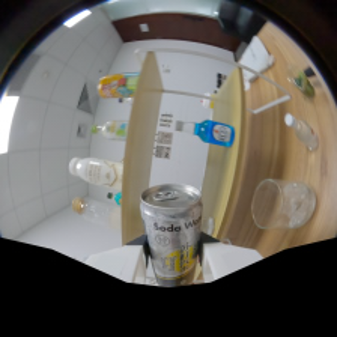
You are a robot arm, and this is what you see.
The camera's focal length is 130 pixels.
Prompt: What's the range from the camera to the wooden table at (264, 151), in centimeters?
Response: Approx. 30.2 cm

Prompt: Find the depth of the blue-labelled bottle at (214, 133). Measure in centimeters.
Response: Approx. 19.3 cm

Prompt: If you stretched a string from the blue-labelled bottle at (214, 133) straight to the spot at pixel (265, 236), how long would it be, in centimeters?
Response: Approx. 27.9 cm

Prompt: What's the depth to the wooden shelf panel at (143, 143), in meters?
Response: Approx. 0.253 m

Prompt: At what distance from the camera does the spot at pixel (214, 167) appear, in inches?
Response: Approx. 11.5 in

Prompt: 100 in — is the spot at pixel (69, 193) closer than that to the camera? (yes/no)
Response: Yes

